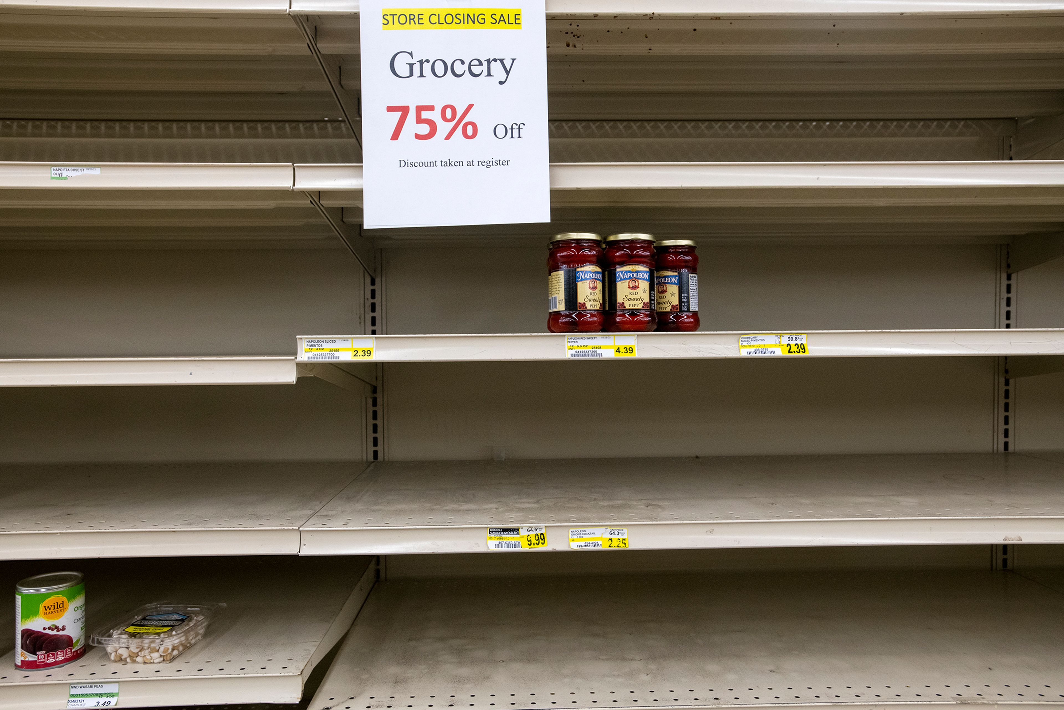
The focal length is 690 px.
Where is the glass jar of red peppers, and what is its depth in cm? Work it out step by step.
Position in the image: (575, 283)
Edge pixels: (573, 332), (576, 232)
Span in pixels = √((576 - 573)² + (332 - 232)²) = 100 px
Real span ≈ 11.9 cm
Distance from the camera = focal length · real span / span in pixels = 690 · 11.9 / 100 = 82.1 cm
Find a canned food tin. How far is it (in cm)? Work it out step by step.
Position in the image: (49, 620)
Edge pixels: (40, 669), (59, 572)
Span in pixels = √((59 - 40)² + (669 - 572)²) = 99 px
Real span ≈ 11.2 cm
Distance from the camera = focal length · real span / span in pixels = 690 · 11.2 / 99 = 78.1 cm
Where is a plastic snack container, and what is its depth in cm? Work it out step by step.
Position in the image: (155, 631)
Edge pixels: (94, 645), (225, 607)
Span in pixels = √((225 - 94)² + (645 - 607)²) = 136 px
Real span ≈ 16.0 cm
Distance from the camera = focal length · real span / span in pixels = 690 · 16.0 / 136 = 81.2 cm
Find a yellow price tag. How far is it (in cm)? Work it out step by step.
Position in the image: (337, 349)
Edge pixels: (299, 354), (372, 348)
Span in pixels = √((372 - 299)² + (354 - 348)²) = 73 px
Real span ≈ 8.2 cm
Distance from the camera = focal length · real span / span in pixels = 690 · 8.2 / 73 = 77.5 cm
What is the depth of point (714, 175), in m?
0.791
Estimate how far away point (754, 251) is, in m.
1.143
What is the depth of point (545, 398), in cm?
114.3
